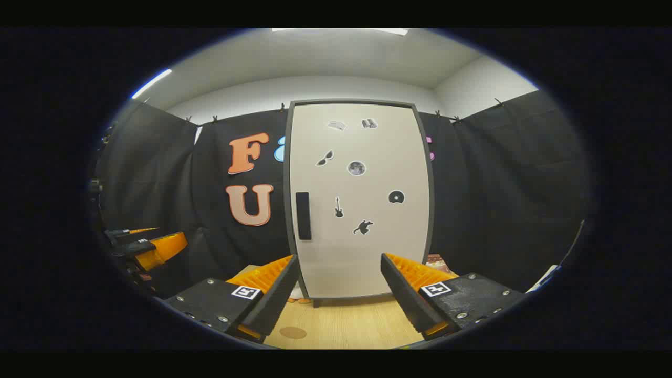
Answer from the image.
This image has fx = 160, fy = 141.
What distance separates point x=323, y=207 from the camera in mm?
Approx. 403mm.
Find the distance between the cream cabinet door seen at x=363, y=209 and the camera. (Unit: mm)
Approx. 399mm.
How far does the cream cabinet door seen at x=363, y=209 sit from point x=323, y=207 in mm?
Approx. 101mm.
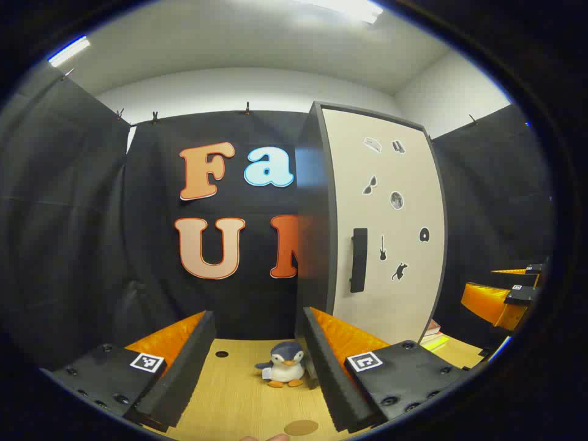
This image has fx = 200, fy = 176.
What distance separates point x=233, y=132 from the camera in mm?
Approx. 928mm.
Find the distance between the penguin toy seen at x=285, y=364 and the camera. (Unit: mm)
Approx. 418mm.
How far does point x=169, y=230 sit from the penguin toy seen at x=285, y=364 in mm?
Approx. 792mm.
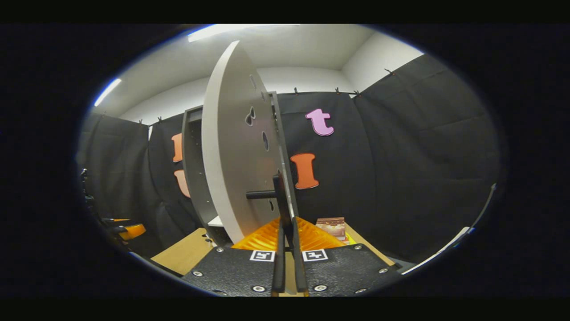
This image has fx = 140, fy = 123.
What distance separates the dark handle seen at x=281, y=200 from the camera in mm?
Approx. 124mm.
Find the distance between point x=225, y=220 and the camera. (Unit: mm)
Approx. 96mm.
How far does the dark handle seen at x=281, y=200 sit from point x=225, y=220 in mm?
Approx. 56mm.
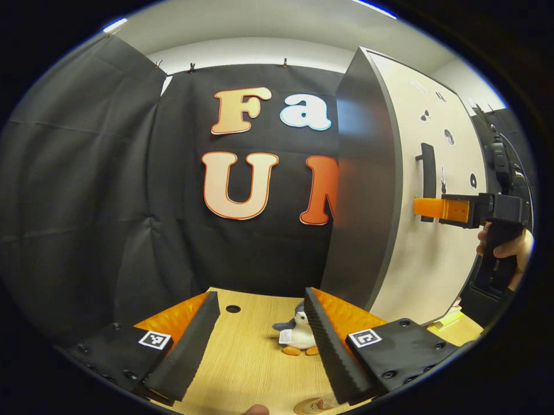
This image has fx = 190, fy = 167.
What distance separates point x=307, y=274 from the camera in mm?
Approx. 755mm.
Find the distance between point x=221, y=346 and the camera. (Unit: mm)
Approx. 365mm.
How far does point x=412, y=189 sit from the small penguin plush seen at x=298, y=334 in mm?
Approx. 454mm.
